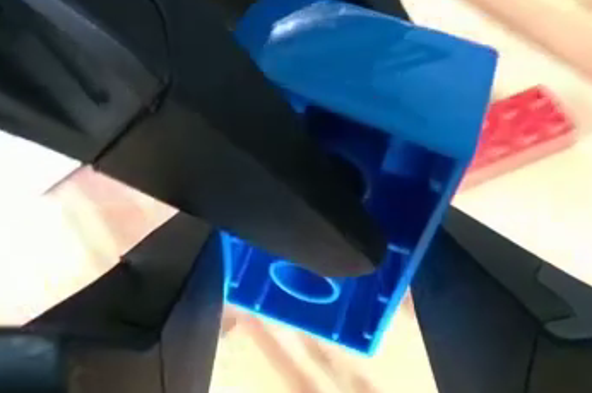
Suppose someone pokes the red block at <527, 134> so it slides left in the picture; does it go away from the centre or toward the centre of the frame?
Toward the centre.
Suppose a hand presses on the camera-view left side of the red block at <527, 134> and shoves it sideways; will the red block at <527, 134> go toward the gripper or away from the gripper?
Away from the gripper.
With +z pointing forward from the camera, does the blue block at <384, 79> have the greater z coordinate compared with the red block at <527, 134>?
No.
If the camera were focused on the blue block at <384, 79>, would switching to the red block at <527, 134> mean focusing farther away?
Yes.
